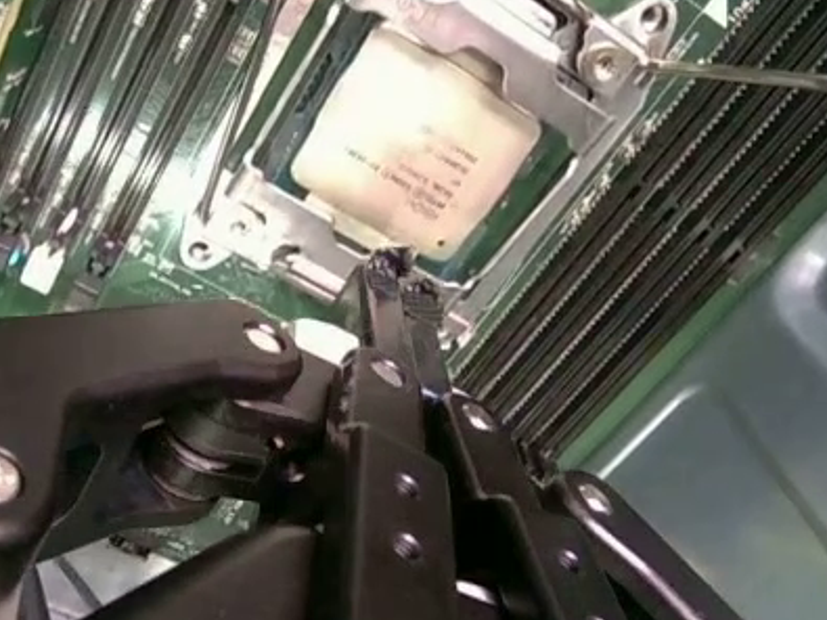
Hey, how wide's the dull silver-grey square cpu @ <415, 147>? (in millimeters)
43 mm
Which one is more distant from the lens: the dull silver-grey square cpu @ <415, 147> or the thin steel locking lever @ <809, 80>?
The dull silver-grey square cpu
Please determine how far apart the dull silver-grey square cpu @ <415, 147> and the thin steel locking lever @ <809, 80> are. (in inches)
2.9 in
